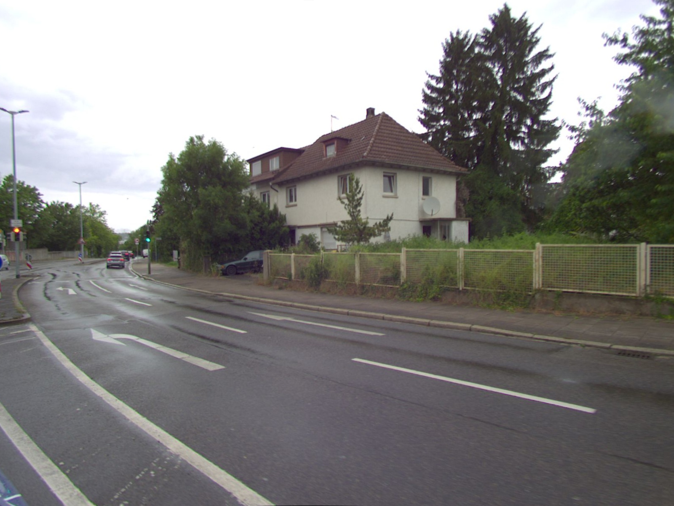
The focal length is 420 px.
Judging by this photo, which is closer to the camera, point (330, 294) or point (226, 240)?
point (330, 294)

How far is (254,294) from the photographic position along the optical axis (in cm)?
1470

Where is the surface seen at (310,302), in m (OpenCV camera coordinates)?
(-0.78, 1.39, 12.14)

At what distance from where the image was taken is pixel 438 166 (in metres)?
25.4

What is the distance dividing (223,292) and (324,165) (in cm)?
1111

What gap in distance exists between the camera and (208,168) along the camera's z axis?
79.6 ft

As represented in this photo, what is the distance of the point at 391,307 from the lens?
10.3 m

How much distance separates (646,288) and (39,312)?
47.2ft

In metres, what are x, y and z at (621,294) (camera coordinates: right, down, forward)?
(5.80, 0.83, 8.97)

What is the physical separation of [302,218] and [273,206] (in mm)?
4547

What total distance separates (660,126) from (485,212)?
23.8 m

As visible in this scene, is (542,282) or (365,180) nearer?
(542,282)

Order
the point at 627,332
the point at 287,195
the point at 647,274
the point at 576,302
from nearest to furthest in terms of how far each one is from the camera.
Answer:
the point at 627,332
the point at 647,274
the point at 576,302
the point at 287,195

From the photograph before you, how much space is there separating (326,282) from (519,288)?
272 inches

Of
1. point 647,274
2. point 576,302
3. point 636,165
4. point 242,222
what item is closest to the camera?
point 647,274

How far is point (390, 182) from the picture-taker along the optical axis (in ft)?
80.1

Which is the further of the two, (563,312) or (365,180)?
(365,180)

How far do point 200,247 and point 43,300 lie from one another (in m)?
13.2

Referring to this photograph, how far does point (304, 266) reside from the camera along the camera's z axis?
1650cm

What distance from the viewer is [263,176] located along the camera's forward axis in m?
31.2

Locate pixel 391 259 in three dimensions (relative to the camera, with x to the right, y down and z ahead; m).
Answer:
(1.69, 0.20, 13.24)

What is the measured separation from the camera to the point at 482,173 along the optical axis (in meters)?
33.4

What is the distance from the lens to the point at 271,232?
88.9 ft
